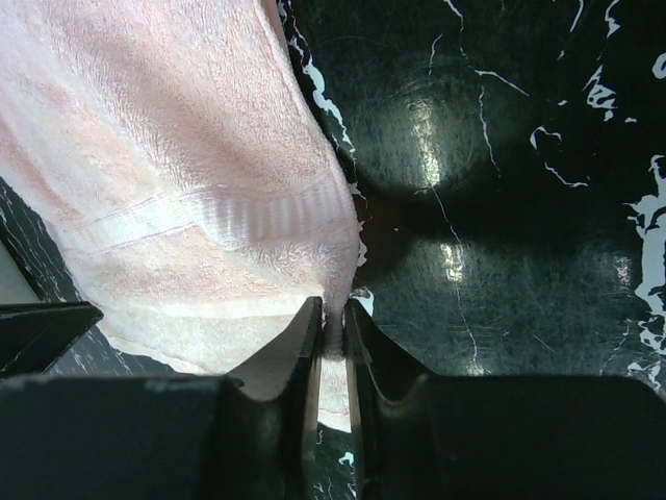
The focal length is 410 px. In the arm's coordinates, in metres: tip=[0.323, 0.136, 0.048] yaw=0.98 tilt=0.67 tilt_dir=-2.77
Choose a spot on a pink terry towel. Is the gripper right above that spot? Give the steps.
Pink terry towel: pixel (164, 146)
Where the gripper would land: (382, 262)
Gap right in the picture: about -0.106 m
Gap up in the picture: about 0.042 m
Picture right, in the arm's axes = (cos(yaw), sin(yaw)) = (cos(0.98), sin(0.98)) = (0.557, 0.830)
Picture up, in the arm's axes = (-sin(yaw), cos(yaw)) = (-0.830, 0.557)
Move = gap right * picture right + gap up * picture up = -0.106 * (0.557, 0.830) + 0.042 * (-0.830, 0.557) = (-0.094, -0.065) m
Target = tip + move = (0.323, 0.136) + (-0.094, -0.065) = (0.229, 0.071) m
Length of the move = sqrt((-0.094)^2 + (-0.065)^2) = 0.114 m
Lined up (within 0.02 m)? 0.114 >= 0.02, so no
